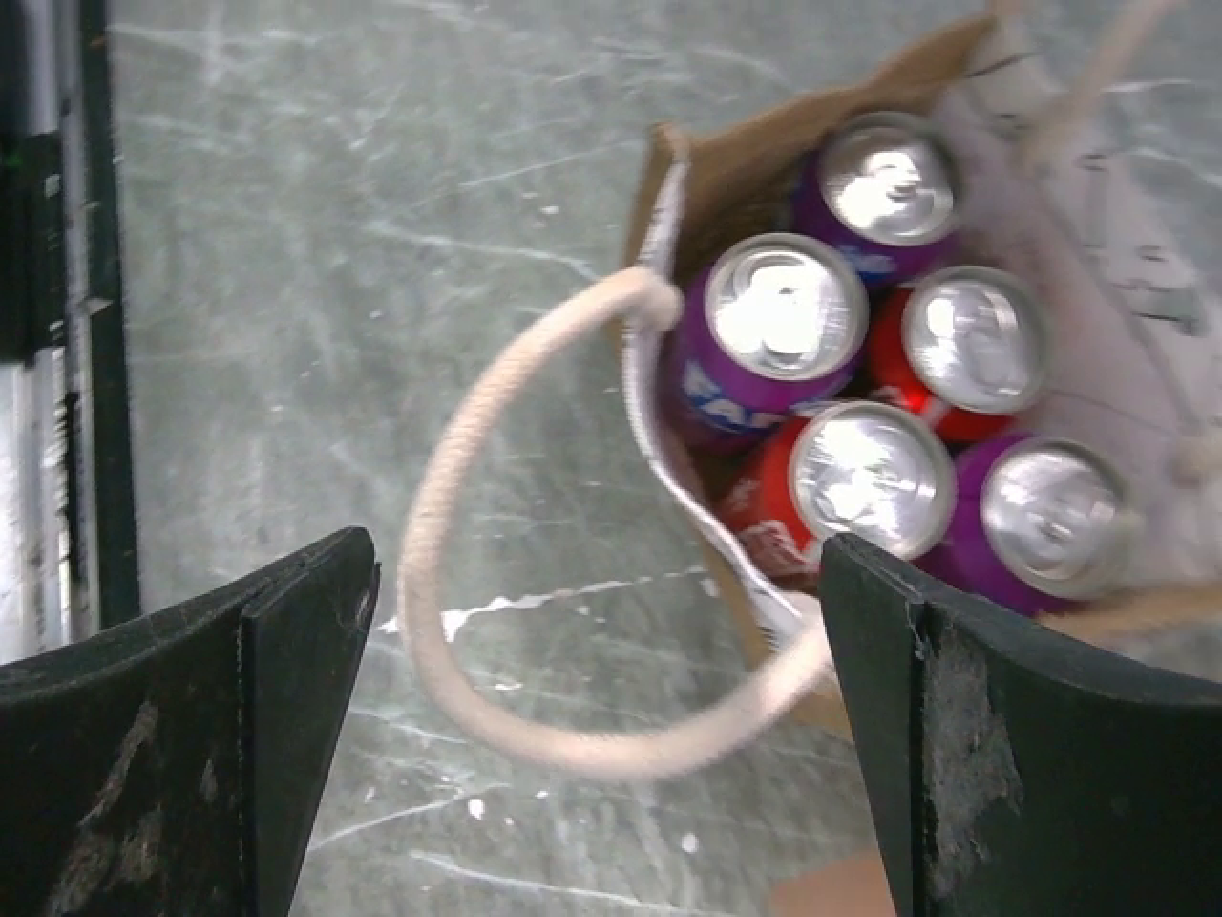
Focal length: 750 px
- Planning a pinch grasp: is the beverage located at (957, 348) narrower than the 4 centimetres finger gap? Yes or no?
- No.
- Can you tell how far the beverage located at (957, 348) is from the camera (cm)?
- Roughly 25.9 centimetres.
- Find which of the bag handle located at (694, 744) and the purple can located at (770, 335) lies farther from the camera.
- The purple can.
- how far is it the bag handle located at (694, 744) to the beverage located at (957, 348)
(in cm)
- Roughly 16.7 centimetres.
